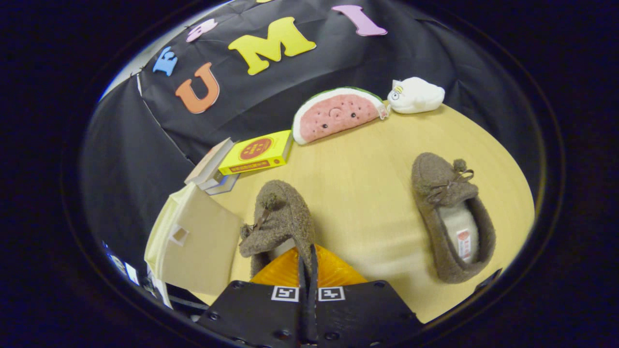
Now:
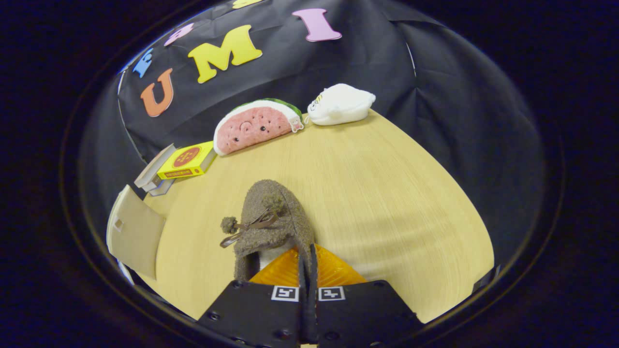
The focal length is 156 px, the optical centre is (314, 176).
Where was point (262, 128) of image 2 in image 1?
[352, 115]
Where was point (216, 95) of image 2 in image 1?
[273, 86]
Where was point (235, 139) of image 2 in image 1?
[323, 125]
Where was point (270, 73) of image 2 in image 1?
[330, 64]
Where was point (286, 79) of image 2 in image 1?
[347, 70]
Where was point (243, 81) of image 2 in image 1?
[302, 72]
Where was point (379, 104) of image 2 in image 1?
hidden
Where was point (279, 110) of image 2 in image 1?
[366, 98]
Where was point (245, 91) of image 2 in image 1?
[306, 81]
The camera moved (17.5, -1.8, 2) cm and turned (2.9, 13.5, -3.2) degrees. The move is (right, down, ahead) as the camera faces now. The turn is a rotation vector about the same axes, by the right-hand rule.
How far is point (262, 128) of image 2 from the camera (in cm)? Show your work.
Match in image 1: (352, 115)
Lens distortion: too large to triangulate
Depth by eye ~ 42.3 cm
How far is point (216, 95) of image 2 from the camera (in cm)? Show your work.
Match in image 1: (273, 86)
Lens distortion: too large to triangulate
Depth by eye ~ 54.7 cm
